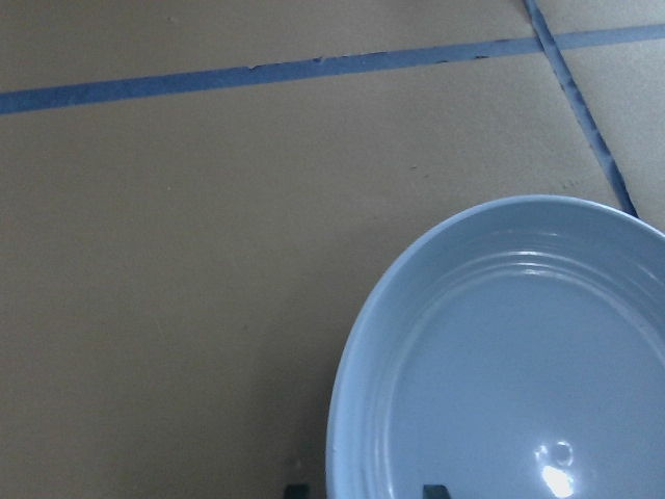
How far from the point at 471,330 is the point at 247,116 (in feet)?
0.419

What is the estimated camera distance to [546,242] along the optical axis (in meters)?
0.203

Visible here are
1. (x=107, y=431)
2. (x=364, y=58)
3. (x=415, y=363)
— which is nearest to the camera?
(x=107, y=431)

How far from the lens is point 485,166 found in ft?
0.745

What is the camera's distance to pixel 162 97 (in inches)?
7.86

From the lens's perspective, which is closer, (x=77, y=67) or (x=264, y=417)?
(x=264, y=417)

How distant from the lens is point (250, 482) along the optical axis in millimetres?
164

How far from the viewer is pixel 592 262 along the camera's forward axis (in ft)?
0.678

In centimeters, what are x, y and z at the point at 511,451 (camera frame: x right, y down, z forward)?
(6.7, 7.5, 18.1)

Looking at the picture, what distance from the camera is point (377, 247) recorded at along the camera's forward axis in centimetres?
20.1

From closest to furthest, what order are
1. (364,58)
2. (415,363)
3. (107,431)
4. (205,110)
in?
(107,431), (415,363), (205,110), (364,58)

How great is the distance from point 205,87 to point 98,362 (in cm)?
11.8

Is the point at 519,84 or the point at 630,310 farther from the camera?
the point at 519,84

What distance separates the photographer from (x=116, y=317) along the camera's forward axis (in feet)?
0.559

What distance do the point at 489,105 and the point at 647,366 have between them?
138 millimetres

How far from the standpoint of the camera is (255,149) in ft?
0.663

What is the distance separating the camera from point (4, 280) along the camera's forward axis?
0.543 feet

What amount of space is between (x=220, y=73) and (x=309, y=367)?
13.0 cm

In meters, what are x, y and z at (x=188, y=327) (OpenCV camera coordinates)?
(-0.052, 0.027, 0.175)

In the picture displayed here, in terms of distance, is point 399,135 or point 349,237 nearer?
point 349,237

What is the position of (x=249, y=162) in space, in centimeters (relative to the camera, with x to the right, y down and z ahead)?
(-3.4, -3.7, 20.0)

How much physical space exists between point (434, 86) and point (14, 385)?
212 millimetres
